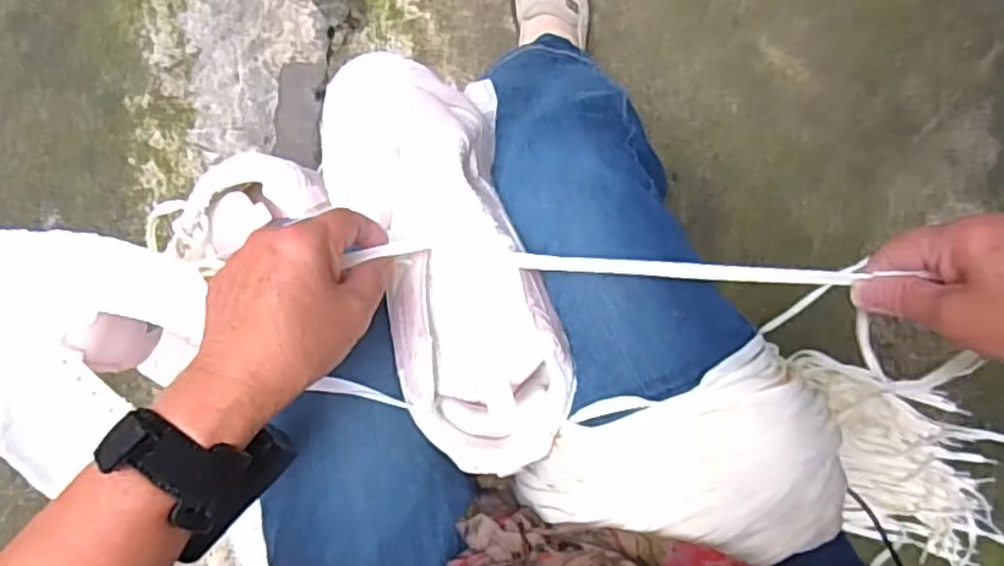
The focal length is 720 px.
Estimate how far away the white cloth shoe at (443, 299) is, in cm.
47.2
